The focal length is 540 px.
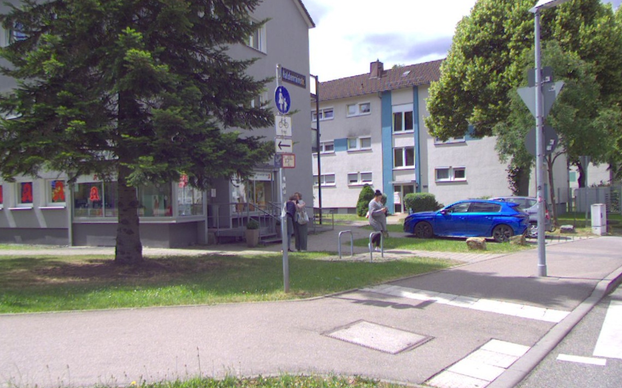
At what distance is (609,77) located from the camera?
2996 centimetres

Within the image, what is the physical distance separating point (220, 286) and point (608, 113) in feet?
74.4

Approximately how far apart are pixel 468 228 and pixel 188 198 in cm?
990

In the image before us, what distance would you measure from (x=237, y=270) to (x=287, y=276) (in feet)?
5.17

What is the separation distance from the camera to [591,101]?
1146 inches

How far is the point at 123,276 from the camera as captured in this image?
398 inches

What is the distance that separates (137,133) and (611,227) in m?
21.1

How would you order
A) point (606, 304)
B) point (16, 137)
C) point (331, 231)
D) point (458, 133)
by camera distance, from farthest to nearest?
1. point (458, 133)
2. point (331, 231)
3. point (16, 137)
4. point (606, 304)

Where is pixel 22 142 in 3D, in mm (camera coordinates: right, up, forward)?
(-5101, 878, 9042)

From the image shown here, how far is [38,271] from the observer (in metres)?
11.1

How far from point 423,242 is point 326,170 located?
92.0 feet

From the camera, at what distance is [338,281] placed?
9.15 m

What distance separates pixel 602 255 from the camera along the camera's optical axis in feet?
48.4

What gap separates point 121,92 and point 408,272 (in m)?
6.72

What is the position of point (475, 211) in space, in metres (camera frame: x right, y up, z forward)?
(5.68, -0.61, 20.02)

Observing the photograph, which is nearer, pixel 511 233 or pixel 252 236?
pixel 252 236

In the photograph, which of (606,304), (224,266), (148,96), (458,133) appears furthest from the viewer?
(458,133)

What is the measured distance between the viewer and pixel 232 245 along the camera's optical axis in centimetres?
1709

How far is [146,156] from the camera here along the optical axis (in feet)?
28.6

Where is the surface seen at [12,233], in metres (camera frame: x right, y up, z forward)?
(-11.73, -1.48, 20.03)

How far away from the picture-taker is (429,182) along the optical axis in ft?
133

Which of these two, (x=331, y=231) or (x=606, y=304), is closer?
(x=606, y=304)

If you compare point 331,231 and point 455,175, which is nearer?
point 331,231
